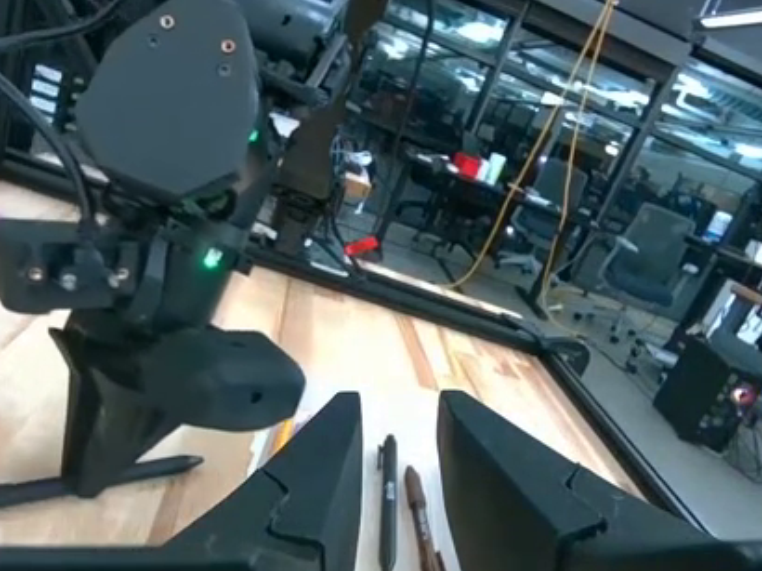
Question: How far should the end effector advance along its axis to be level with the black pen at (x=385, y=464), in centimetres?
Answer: Around 27.8 cm.

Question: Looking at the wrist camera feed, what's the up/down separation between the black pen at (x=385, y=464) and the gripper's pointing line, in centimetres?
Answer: Down by 19.6 cm.

